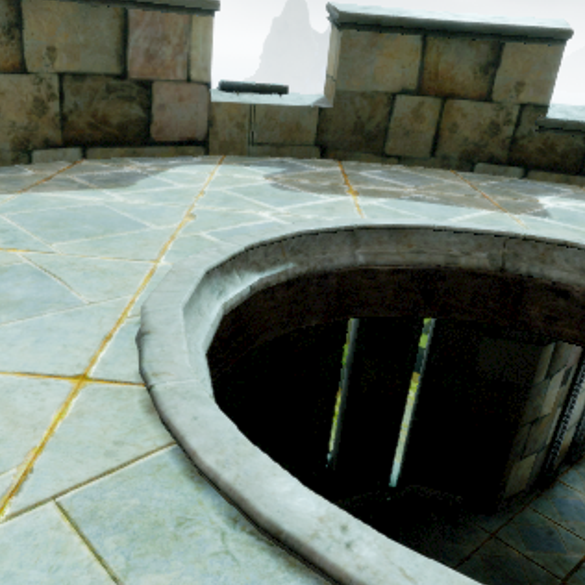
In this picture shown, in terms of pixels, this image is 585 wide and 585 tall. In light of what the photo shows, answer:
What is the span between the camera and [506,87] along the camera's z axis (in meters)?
6.30

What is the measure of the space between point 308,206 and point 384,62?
2.56 metres

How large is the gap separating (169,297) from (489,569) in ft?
21.1

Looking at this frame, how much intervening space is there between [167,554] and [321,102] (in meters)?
5.92

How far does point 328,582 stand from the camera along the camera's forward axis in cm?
130

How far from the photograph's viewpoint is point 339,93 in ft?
21.0

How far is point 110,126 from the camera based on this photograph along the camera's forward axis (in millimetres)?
5553

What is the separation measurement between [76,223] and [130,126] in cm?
234

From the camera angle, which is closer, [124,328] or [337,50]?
[124,328]

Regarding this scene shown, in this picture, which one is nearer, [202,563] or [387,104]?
[202,563]

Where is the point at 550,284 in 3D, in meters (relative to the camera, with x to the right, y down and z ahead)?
(1.73, -0.04, 4.13)

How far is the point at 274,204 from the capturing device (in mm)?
4532

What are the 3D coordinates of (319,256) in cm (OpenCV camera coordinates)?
(16, -22, 383)

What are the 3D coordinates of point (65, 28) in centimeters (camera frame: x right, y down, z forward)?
(-192, -220, 501)

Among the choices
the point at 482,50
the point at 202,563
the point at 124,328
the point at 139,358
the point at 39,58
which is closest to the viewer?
the point at 202,563

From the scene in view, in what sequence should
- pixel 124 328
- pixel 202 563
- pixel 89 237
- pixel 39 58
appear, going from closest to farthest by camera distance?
pixel 202 563, pixel 124 328, pixel 89 237, pixel 39 58

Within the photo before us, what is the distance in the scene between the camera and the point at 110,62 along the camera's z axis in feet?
17.6

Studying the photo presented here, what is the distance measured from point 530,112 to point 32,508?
20.5ft

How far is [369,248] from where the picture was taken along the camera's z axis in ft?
13.3

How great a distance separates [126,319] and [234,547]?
131 cm

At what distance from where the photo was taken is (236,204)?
14.5 feet

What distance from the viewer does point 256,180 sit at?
17.4 feet
